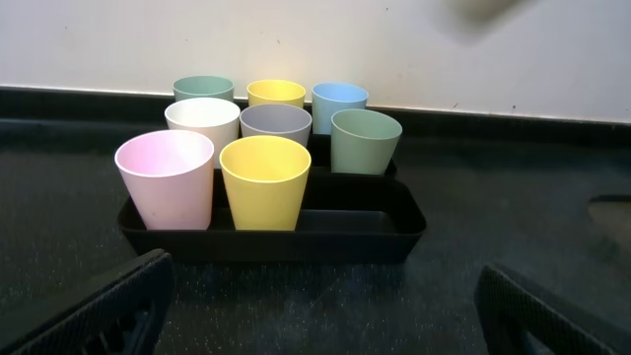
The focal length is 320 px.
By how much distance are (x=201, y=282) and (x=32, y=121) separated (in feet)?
1.505

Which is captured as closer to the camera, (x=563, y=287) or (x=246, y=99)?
(x=563, y=287)

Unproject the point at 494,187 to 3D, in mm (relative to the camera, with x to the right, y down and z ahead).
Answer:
(254, 13, 434)

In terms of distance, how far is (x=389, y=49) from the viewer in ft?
1.586

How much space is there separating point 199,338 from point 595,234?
0.441 meters

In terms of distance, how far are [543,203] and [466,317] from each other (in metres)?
0.241

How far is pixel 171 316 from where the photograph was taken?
246mm

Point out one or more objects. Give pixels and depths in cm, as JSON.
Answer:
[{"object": "white wall", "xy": [513, 59], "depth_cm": 48.9}, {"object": "tray", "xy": [295, 242], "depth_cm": 28.4}]

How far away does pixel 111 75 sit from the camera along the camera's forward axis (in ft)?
1.628

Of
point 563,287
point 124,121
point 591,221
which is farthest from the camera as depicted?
point 124,121

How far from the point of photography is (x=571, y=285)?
303 mm

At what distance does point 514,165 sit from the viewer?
501 mm

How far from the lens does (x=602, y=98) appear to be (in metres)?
0.525

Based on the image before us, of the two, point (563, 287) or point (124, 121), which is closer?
point (563, 287)

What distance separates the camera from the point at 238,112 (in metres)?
0.368

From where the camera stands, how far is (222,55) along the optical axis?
1.583 ft

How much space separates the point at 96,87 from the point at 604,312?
694 millimetres

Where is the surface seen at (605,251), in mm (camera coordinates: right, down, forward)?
(324, 80, 345)
